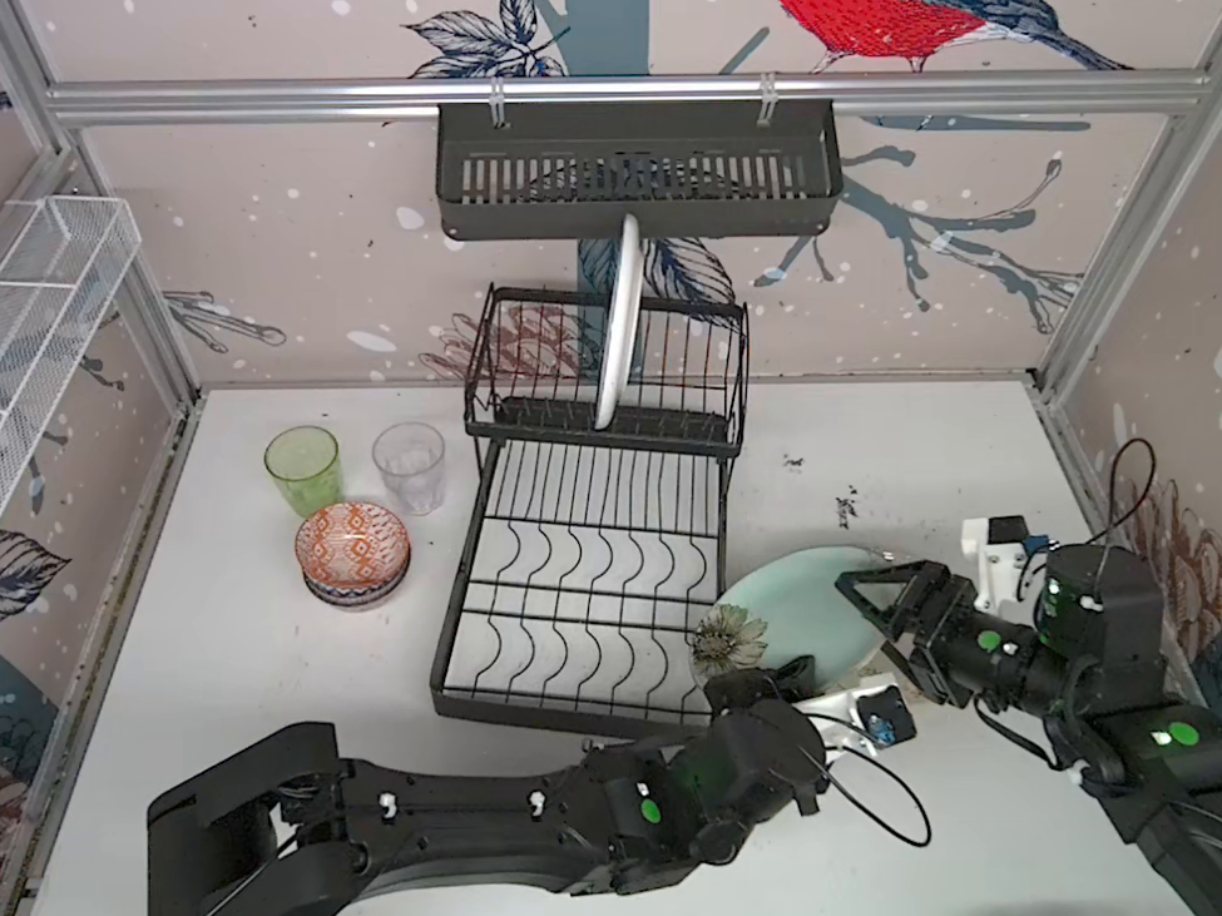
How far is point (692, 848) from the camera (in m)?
0.584
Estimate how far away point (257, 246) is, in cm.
110.6
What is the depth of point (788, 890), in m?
0.828
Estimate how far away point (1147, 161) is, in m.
1.016
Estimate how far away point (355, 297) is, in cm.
117.0
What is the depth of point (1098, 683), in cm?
57.1
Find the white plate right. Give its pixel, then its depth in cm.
(623, 316), 78.3 cm
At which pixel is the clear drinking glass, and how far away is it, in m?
(410, 458), 1.129 m
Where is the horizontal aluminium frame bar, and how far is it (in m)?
(438, 102), 0.927 m
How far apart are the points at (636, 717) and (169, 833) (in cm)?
51.9
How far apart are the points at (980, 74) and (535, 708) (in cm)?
79.9
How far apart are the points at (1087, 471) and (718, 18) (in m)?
0.755
